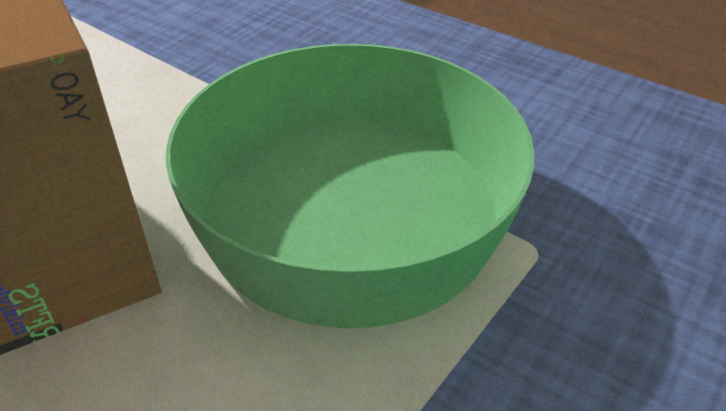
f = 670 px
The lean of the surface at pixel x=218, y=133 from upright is 13 degrees.
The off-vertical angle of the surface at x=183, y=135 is 7 degrees.
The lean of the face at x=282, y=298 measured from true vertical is 13 degrees.
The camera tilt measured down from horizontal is 43 degrees.
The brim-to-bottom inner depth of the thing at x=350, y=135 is 3.9 centimetres.
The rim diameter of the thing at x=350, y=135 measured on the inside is 14.4 centimetres.
